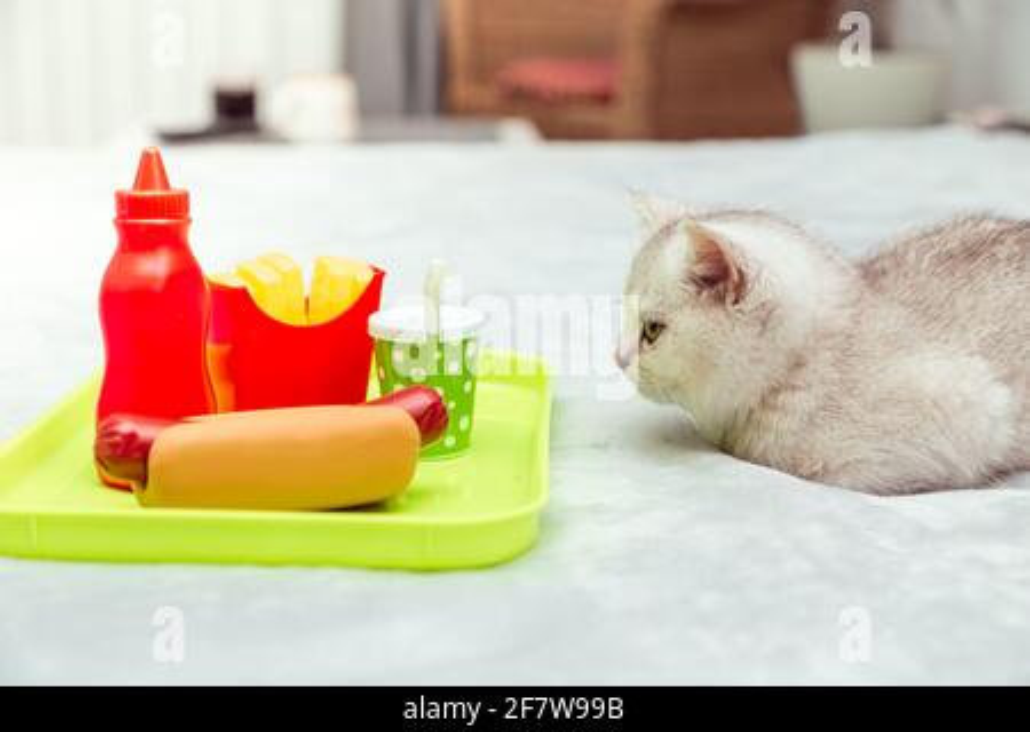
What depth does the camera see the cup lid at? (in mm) Roughly 989mm from the viewpoint.
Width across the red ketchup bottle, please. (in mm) Somewhere near 48mm.
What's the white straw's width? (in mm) Approximately 6mm.
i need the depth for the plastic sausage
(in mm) Depth: 874mm.
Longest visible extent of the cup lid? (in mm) 54mm.
